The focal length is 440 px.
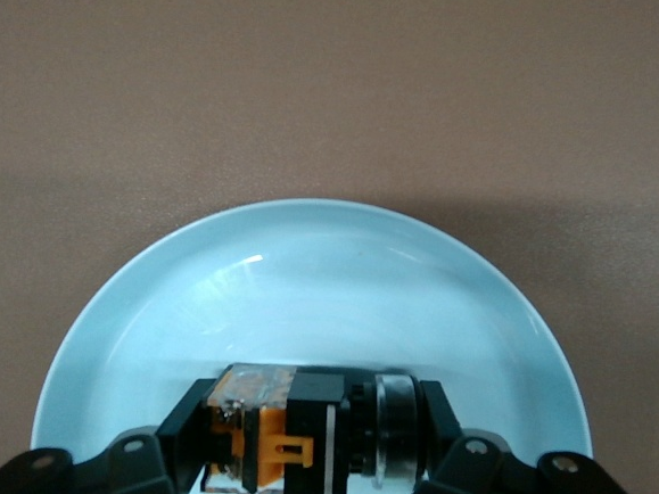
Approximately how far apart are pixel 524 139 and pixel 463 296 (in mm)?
61

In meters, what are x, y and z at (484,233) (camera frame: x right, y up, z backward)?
(0.056, 0.005, -0.157)

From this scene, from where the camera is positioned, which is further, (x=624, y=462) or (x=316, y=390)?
(x=624, y=462)

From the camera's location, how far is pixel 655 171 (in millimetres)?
153

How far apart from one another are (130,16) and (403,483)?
18.4cm

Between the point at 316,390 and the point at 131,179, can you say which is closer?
the point at 316,390

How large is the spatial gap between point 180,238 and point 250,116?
51 mm

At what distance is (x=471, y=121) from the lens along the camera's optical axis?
0.512 ft

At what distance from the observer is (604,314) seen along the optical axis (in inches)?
6.15

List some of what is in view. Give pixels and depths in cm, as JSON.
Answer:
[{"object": "light blue plate", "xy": [319, 264], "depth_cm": 15.1}, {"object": "orange switch", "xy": [277, 442], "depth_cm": 12.6}]

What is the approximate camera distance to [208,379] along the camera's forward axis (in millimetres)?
155

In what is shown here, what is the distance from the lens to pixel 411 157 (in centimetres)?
15.7

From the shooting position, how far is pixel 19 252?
166mm

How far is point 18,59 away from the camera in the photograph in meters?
0.164

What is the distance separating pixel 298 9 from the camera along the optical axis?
158 mm

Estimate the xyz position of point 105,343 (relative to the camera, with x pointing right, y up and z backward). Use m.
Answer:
(-0.076, -0.033, -0.152)

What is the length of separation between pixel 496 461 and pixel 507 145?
105 millimetres
